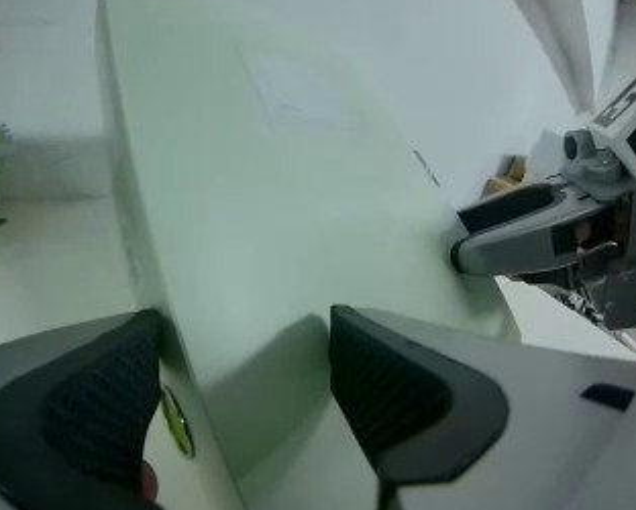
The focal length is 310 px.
Depth of pixel (x=74, y=217) from the viewer? No need to be exact.
The distance between the lens and pixel (x=74, y=217) is 255 millimeters.

Could you tell me how far apart pixel (x=443, y=256) and pixel (x=296, y=439) really are? No need to be exact.
Pixel (x=443, y=256) and pixel (x=296, y=439) are 115 millimeters apart.

How far does pixel (x=74, y=217) sit from pixel (x=27, y=229)? No need to be exact.
The direct distance between pixel (x=27, y=229) and pixel (x=74, y=217) works out to 50 millimeters.

Of pixel (x=215, y=253) and pixel (x=31, y=341), which lies nearer to the camera?
Between pixel (x=215, y=253) and pixel (x=31, y=341), the one closer to the camera is pixel (x=31, y=341).

Depth-wise, which is further back, pixel (x=443, y=256) or pixel (x=27, y=229)?
Of pixel (x=443, y=256) and pixel (x=27, y=229), the one farther from the camera is pixel (x=27, y=229).

